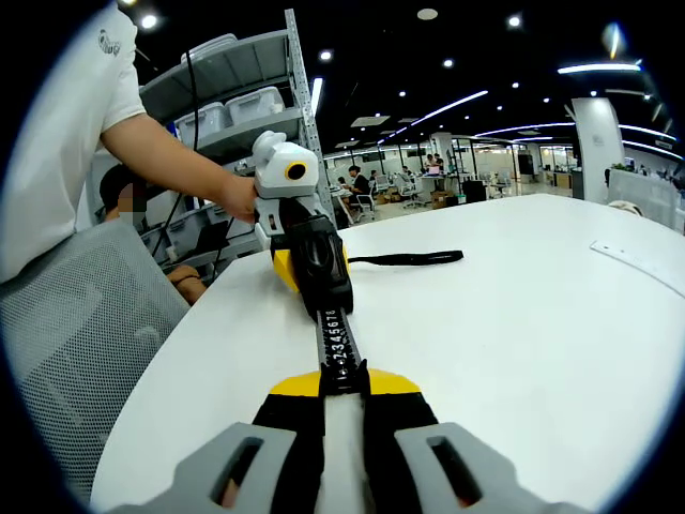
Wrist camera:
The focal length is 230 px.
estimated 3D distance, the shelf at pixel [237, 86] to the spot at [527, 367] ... 1.87 metres
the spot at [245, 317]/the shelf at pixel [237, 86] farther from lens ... the shelf at pixel [237, 86]
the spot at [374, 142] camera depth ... 5.28 metres
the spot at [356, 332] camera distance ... 0.17 metres
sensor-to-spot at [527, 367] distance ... 0.09 metres
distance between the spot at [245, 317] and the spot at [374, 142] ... 6.07 metres
